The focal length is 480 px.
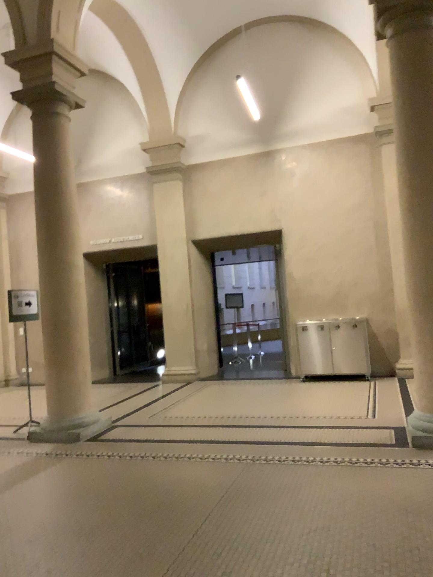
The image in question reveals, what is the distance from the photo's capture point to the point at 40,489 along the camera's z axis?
4039mm

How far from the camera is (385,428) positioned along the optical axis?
4793 millimetres

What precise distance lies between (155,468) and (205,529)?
1.32 m

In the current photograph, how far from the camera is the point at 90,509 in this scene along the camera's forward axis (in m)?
3.56

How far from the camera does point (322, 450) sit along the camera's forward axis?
4434 millimetres

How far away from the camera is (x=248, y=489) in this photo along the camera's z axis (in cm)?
368

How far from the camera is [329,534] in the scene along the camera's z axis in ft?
9.59

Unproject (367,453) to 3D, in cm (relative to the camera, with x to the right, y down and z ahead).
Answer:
(136, 152, 430)

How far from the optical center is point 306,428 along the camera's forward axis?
4.98 metres

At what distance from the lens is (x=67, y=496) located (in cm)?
385

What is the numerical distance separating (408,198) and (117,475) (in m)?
3.73

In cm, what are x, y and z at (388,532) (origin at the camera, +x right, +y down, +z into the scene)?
(104, 151, 292)

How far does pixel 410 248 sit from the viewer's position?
4.76 m

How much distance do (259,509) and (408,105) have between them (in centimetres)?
383

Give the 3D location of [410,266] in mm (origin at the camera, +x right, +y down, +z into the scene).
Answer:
(1943, -162, 4812)
